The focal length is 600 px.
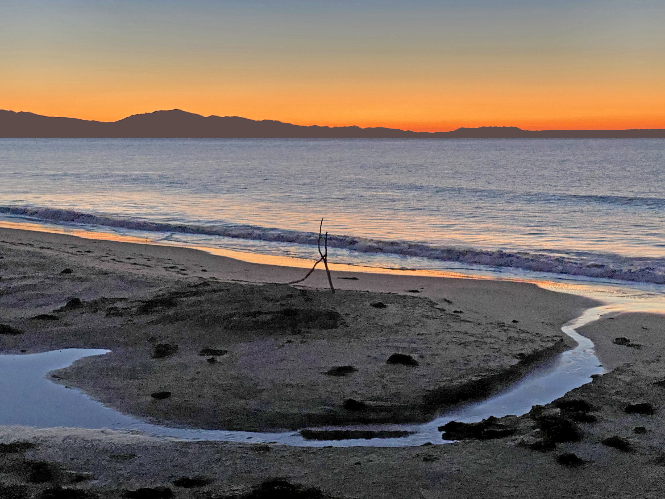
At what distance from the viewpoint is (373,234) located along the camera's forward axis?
61.3ft

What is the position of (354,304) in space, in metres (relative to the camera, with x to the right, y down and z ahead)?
(0.30, 0.74, 8.22)

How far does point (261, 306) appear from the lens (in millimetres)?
7664

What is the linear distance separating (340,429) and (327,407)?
12.8 inches

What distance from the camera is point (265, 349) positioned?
6.53 m

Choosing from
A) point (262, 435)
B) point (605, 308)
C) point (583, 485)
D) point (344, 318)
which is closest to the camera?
point (583, 485)

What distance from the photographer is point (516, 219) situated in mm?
23562

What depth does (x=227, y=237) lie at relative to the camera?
18766 mm

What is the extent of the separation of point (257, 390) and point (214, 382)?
47 centimetres

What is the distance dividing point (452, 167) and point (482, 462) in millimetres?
66347

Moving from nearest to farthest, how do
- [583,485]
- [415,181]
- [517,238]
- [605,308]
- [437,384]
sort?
[583,485] < [437,384] < [605,308] < [517,238] < [415,181]

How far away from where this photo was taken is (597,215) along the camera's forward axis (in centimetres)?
2509

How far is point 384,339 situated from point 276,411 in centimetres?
208

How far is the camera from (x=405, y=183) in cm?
4356

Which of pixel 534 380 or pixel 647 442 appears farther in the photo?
pixel 534 380

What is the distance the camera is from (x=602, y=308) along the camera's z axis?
952 centimetres

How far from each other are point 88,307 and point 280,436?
14.8 ft

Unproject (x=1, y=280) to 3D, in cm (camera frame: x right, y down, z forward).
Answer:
(-508, 47, 927)

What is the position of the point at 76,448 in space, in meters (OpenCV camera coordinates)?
(-1.84, 1.43, 4.34)

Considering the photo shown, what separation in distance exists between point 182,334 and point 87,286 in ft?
9.68

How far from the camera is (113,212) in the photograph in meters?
24.1

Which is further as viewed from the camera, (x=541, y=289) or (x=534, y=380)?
(x=541, y=289)
